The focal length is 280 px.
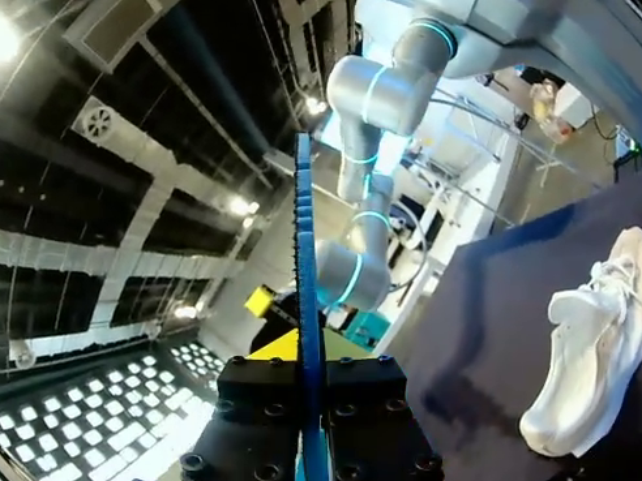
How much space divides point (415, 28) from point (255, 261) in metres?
6.94

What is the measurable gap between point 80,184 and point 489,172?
5439 mm

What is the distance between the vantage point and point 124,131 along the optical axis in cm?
288.2

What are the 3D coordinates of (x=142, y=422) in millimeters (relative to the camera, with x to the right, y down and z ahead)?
(-4030, 4318, 4326)

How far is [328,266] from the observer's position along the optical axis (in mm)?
519

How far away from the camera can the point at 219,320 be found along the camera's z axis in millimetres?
6860

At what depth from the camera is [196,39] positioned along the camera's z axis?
9.651ft

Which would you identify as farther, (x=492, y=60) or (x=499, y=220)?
(x=499, y=220)

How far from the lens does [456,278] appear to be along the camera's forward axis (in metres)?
0.90

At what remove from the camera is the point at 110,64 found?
75.37 inches

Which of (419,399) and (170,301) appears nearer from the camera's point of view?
(419,399)

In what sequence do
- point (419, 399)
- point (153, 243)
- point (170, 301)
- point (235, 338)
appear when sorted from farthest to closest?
1. point (235, 338)
2. point (170, 301)
3. point (153, 243)
4. point (419, 399)

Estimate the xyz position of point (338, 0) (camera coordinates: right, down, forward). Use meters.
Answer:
(0.440, -5.182, 4.296)

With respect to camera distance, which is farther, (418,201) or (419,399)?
(418,201)

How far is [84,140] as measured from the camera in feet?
8.07

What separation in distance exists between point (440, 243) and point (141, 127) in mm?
4628

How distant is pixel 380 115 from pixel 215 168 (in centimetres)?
526.5

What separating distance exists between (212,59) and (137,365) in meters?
6.84

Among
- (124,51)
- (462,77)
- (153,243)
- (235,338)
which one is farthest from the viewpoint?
(235,338)

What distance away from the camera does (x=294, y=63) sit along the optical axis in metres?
4.84

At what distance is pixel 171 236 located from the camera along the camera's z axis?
16.526 feet

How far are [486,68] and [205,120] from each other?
4.69 meters

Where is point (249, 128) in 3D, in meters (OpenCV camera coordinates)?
(-1.451, -2.289, 5.189)
